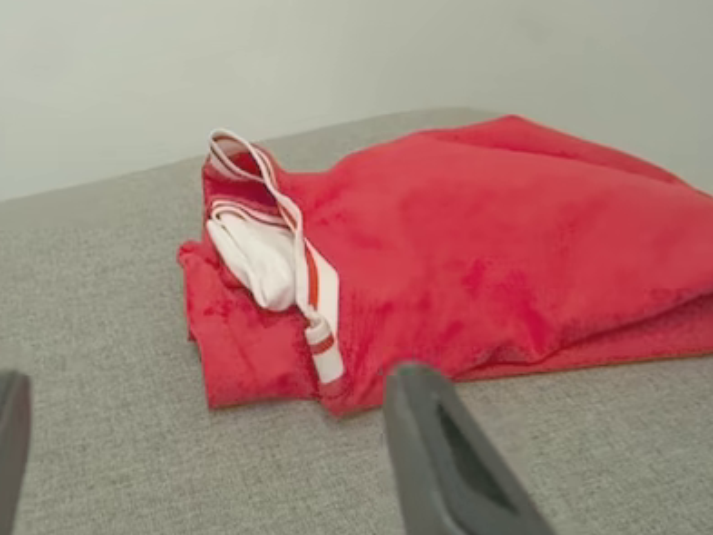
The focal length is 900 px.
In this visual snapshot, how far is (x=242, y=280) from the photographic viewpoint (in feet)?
1.11

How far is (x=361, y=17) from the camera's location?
72.5 cm

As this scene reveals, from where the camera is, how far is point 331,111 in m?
0.74

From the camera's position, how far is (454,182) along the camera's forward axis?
358 millimetres

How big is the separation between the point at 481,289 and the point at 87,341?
149mm

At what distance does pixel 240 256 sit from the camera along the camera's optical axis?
345 mm

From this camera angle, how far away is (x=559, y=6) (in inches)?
30.74

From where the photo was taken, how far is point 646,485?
0.27 m

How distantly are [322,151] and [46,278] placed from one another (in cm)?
20.8

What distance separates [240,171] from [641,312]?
0.577 ft

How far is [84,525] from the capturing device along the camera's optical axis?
0.829 ft

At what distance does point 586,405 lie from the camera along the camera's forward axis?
296 millimetres

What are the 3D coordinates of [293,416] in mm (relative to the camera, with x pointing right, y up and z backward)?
(-21, -49, -291)

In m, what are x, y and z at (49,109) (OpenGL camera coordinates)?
(-0.231, 0.120, -0.665)

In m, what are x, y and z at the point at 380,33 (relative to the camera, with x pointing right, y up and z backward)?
(0.016, 0.183, -0.736)

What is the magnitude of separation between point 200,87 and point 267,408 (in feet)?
1.50
